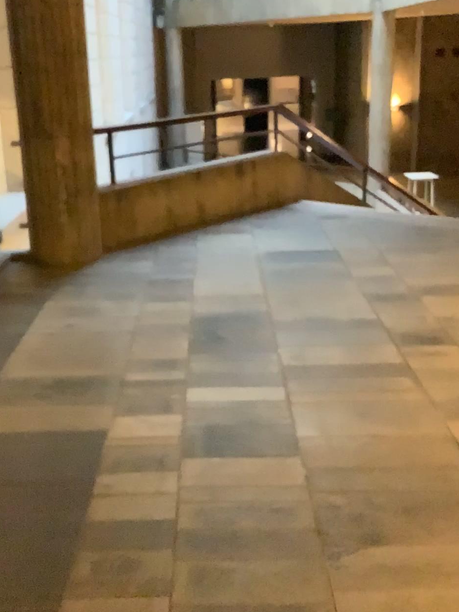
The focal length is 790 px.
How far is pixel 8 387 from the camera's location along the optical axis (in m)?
3.65

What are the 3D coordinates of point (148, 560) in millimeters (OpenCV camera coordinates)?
(-245, 767, 2427)

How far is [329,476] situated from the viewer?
288 cm

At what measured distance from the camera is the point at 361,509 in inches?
105

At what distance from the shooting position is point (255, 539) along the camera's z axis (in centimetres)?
253

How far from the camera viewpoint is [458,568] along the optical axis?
7.82 ft

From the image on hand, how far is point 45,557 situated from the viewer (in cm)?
244

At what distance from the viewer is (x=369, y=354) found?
3.94m

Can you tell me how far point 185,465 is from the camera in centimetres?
297

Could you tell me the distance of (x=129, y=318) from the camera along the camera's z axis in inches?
177

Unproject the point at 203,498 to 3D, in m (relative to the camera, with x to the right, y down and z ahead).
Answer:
(-0.09, 0.66, 2.75)

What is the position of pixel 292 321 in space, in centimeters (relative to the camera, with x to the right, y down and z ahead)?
(35, 8, 441)
